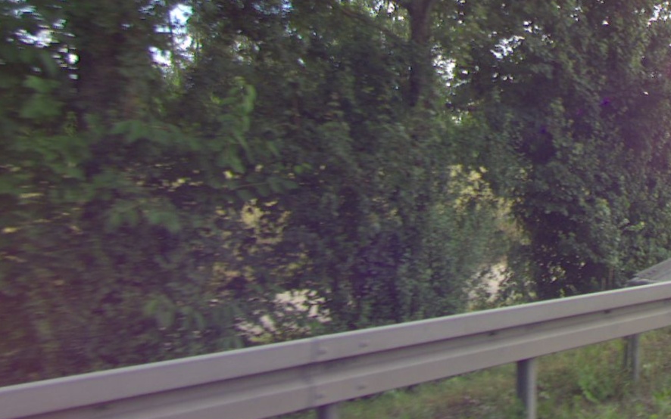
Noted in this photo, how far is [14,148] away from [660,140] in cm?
625

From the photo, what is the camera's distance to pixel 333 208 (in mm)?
6074

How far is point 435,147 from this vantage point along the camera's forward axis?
6.82 m

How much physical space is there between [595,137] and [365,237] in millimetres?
3507

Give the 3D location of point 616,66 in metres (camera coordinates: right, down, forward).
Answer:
(3.03, -1.49, 7.72)

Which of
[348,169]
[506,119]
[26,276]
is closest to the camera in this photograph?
[26,276]

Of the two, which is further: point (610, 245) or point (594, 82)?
point (610, 245)

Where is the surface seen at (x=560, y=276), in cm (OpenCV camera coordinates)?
(267, 78, 868)

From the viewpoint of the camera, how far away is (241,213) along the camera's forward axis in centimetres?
588

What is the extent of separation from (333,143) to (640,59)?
158 inches

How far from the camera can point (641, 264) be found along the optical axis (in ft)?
26.6

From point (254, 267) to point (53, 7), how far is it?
8.39ft

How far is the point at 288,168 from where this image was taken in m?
5.89

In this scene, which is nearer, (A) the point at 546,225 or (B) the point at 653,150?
(B) the point at 653,150

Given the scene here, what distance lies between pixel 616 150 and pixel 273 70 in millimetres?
3666

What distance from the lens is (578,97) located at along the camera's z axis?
7.39 metres

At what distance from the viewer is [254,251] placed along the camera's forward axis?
595 cm

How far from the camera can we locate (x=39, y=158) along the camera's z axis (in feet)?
15.8

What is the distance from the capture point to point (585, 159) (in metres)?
7.40

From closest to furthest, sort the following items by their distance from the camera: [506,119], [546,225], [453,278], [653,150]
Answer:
[506,119], [653,150], [546,225], [453,278]

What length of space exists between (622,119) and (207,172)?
460 cm

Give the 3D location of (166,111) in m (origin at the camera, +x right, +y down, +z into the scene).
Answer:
(-1.30, -0.75, 6.19)

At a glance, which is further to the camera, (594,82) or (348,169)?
(594,82)
